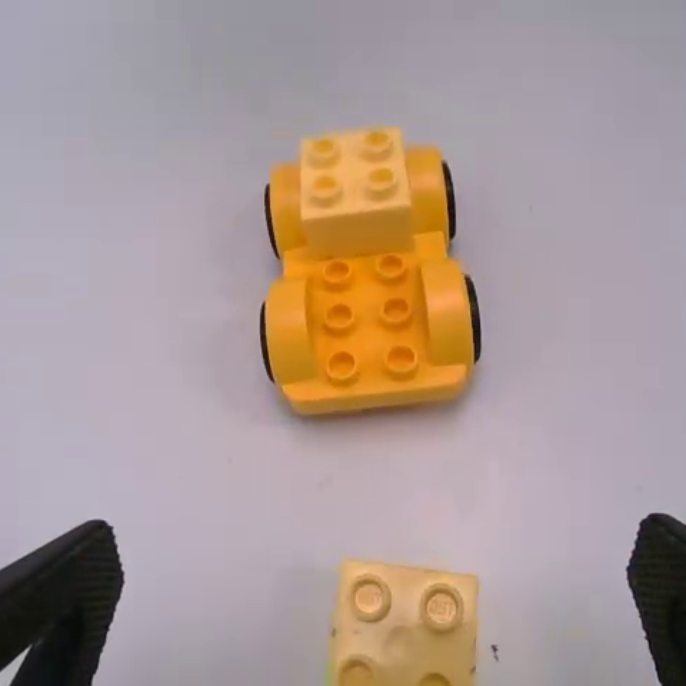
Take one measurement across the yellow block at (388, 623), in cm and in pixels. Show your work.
True size: about 3.0 cm
Edges: (334, 622), (476, 627)
Size in pixels = sqrt((476 - 334)^2 + (627 - 622)^2) = 142 px
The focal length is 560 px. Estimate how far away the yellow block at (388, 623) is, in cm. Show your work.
Distance from the camera = focal length * true size / size in pixels = 560 * 3.0 / 142 = 11.8 cm
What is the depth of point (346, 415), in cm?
16.3
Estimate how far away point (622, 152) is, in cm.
20.7
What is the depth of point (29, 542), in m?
0.152
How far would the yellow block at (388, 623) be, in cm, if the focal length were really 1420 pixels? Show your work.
Distance from the camera = focal length * true size / size in pixels = 1420 * 3.0 / 142 = 30.0 cm
